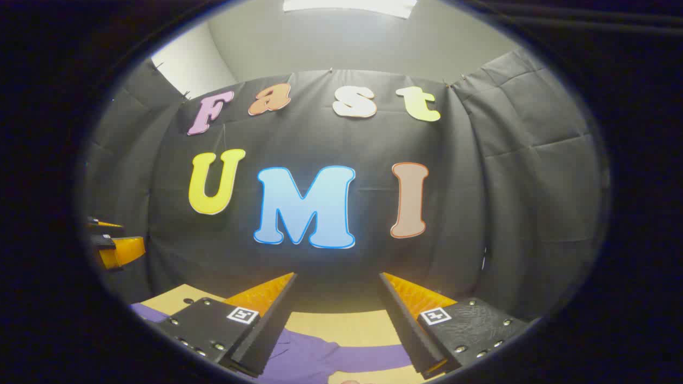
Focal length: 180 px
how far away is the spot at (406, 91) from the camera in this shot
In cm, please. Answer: 34.8 cm
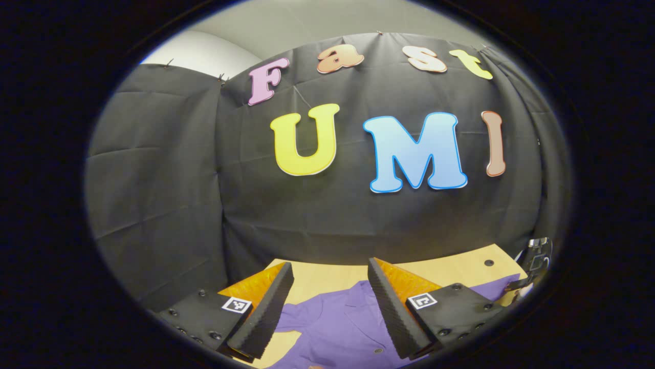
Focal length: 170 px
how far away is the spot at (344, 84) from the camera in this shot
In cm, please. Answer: 32.4 cm
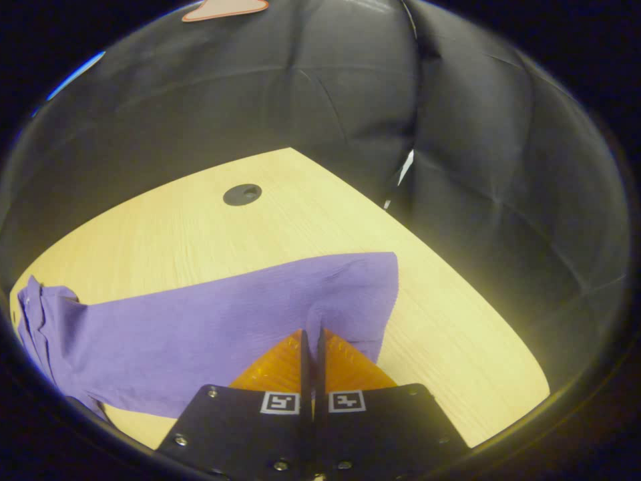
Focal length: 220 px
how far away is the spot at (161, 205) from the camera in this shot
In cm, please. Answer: 30.2 cm
